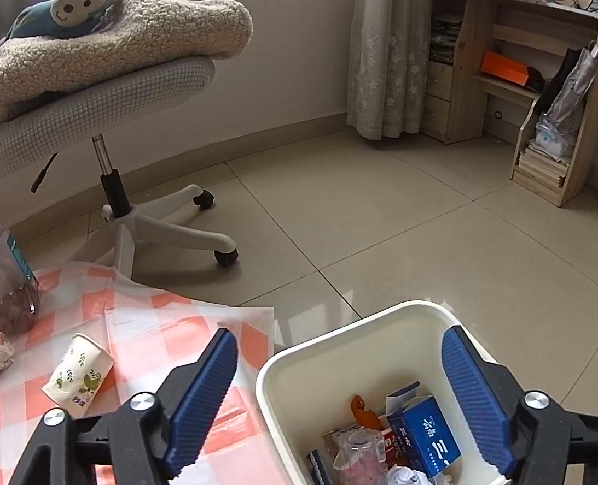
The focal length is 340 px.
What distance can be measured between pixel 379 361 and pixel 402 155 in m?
1.068

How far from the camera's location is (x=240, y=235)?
3.094 ft

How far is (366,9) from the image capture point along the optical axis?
1.008m

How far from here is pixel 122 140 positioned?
3.651ft

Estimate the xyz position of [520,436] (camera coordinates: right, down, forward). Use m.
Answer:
(0.050, 0.045, 0.056)

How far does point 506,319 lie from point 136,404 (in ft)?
2.477

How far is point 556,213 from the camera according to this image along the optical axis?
0.916 meters

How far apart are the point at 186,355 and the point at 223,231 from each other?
25.74 inches

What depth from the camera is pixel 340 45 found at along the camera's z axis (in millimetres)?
1287

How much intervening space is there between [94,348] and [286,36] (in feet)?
4.252

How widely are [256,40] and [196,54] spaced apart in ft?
2.502

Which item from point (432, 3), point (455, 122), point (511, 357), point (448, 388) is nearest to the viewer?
point (448, 388)

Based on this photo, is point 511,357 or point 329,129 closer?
point 511,357

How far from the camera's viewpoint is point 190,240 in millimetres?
783

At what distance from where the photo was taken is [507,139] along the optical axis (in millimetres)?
1404

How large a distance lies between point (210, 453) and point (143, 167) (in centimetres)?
119.2

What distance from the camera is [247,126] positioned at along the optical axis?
1.328m

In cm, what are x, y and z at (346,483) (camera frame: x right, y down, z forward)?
(5.1, 30.8, 34.9)

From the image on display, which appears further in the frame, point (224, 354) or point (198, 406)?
point (224, 354)

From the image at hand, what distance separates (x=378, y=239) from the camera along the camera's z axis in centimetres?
88.4

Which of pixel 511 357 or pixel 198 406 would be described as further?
pixel 511 357

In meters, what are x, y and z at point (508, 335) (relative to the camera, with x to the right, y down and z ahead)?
(0.438, 0.199, 0.594)

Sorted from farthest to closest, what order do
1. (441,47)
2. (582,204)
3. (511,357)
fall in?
1. (441,47)
2. (582,204)
3. (511,357)
